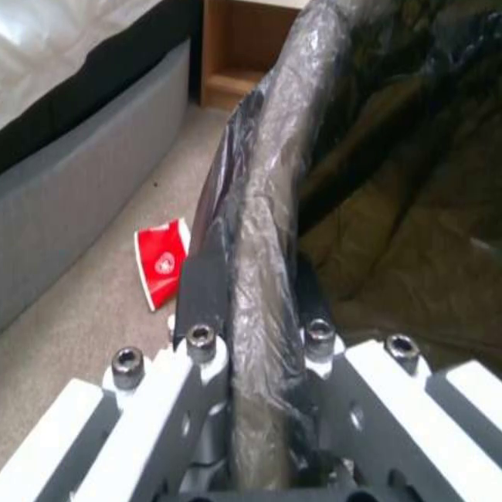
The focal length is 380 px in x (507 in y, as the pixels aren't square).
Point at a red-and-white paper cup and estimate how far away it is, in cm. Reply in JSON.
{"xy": [161, 247], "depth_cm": 72.3}
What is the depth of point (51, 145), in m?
0.583
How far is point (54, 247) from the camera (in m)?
0.623
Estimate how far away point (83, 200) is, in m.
0.664
